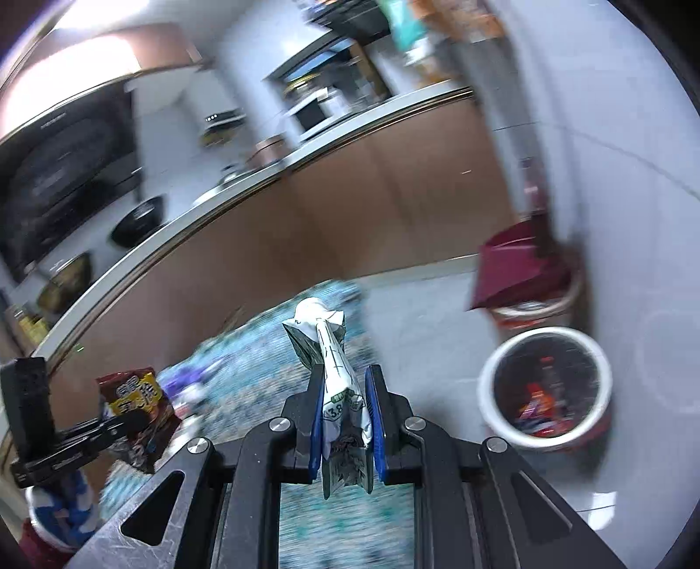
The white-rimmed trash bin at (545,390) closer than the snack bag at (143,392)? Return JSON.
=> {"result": false}
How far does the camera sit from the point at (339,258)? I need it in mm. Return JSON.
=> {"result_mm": 1372}
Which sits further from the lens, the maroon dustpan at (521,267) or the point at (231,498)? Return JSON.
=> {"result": "maroon dustpan at (521,267)"}
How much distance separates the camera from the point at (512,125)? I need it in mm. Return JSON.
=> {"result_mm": 526}
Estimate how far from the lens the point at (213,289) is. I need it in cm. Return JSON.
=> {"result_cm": 82.8}
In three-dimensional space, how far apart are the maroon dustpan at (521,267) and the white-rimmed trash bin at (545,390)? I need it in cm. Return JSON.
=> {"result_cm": 28.8}
